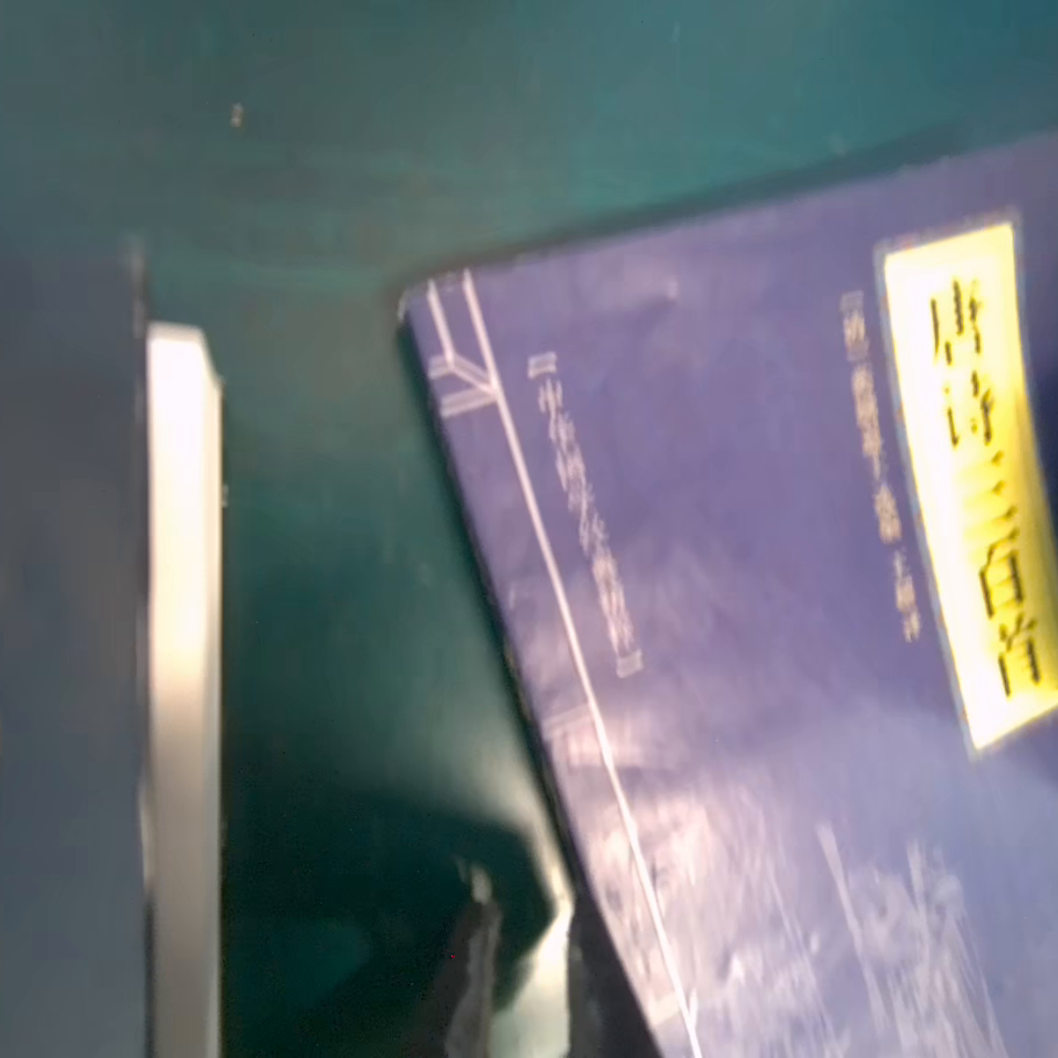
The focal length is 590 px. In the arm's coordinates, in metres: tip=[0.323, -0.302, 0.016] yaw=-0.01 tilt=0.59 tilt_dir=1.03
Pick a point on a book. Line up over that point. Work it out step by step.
Book: pixel (754, 409)
Spot straight below the gripper: (530, 872)
Gap right in the image: about 0.041 m
Gap up in the image: about 0.074 m
Image right, in the arm's axes = (cos(yaw), sin(yaw)) = (cos(-0.01), sin(-0.01)) = (1.000, -0.010)
Image up, in the arm's axes = (-sin(yaw), cos(yaw)) = (0.010, 1.000)
Move = gap right * image right + gap up * image up = 0.041 * (1.000, -0.010) + 0.074 * (0.010, 1.000) = (0.042, 0.074) m
Target = tip + move = (0.323, -0.302) + (0.042, 0.074) = (0.365, -0.228) m
Length of the move = sqrt(0.042^2 + 0.074^2) = 0.085 m
Lined up before the move (within 0.02 m)? 0.085 >= 0.02, so no
